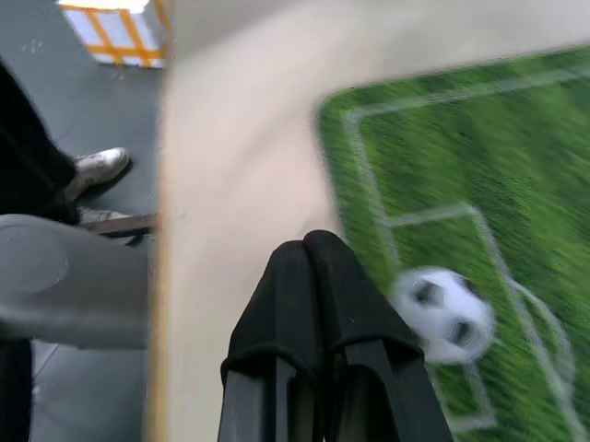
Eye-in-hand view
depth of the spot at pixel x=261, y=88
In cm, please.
15.6 cm

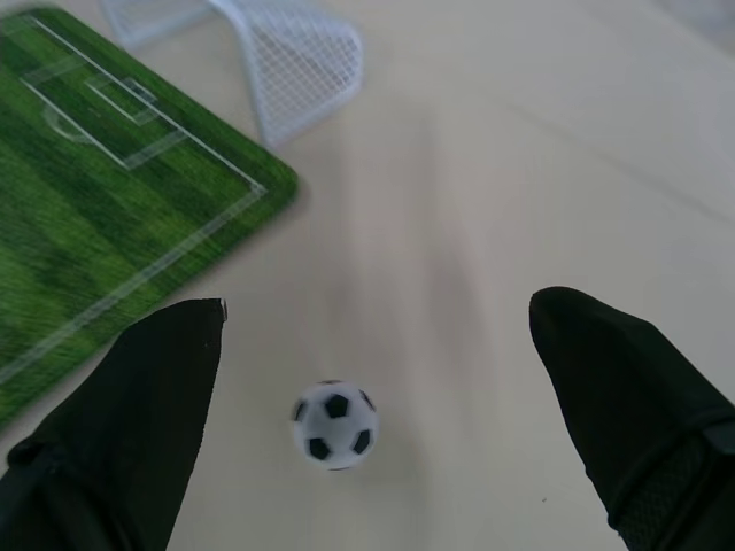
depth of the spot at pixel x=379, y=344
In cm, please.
14.7 cm

